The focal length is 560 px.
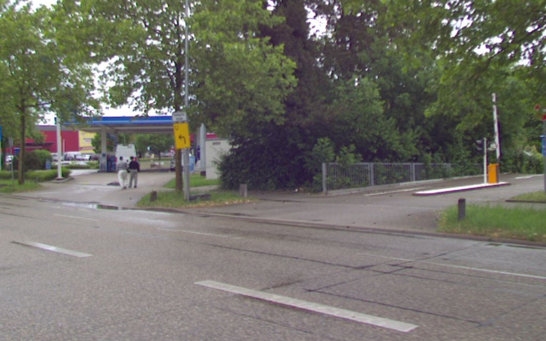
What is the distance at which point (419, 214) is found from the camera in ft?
51.6

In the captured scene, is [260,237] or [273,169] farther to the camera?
[273,169]

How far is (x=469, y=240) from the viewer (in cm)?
1186

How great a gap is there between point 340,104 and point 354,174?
119 inches

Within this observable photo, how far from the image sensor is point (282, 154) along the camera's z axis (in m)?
24.4

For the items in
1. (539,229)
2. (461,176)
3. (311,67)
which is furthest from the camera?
(461,176)

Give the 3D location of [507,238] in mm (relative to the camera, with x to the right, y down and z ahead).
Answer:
(4697, 1332, 11416)

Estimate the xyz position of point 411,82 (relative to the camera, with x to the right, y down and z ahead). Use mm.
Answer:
(6499, -4008, 26515)

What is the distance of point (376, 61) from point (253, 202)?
10754 mm

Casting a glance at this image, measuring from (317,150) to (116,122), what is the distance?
32907 millimetres

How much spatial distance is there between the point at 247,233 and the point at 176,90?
1107cm

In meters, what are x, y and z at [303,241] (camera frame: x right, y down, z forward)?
(0.60, 1.39, 11.29)

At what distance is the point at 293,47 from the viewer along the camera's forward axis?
25.4 meters

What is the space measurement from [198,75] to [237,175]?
5782 millimetres

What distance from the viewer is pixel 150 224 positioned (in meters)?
15.2

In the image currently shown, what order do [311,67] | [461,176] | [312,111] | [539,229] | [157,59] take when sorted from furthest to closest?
[461,176] > [311,67] > [312,111] > [157,59] > [539,229]

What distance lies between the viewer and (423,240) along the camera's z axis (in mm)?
11644

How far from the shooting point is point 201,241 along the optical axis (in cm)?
1150

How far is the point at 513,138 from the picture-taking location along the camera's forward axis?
31477 mm

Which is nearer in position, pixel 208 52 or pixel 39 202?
pixel 208 52

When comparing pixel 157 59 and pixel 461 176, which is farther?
pixel 461 176

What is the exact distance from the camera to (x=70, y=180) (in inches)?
1673

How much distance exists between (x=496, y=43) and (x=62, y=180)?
33727 millimetres
